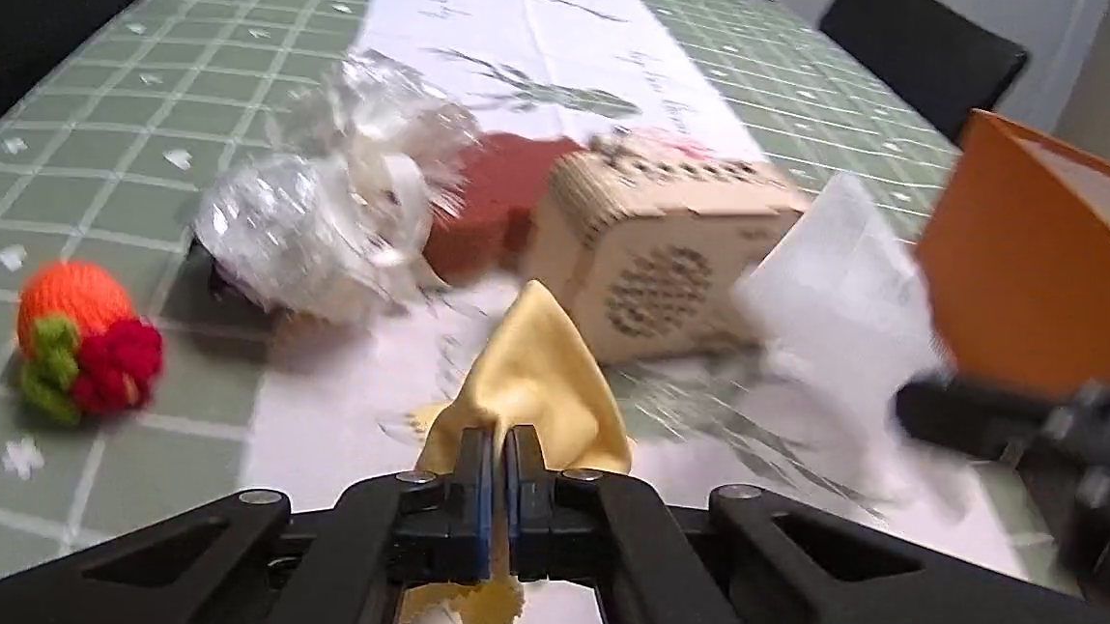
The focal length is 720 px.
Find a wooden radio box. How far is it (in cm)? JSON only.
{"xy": [656, 244], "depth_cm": 24.1}
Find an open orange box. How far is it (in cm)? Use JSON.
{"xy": [1081, 263], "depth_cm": 24.5}
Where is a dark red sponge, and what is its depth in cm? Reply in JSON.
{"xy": [498, 197], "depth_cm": 29.4}
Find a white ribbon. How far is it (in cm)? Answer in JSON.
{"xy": [408, 202], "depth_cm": 23.6}
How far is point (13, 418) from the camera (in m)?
0.193
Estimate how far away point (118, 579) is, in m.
0.073
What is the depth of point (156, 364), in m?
0.209
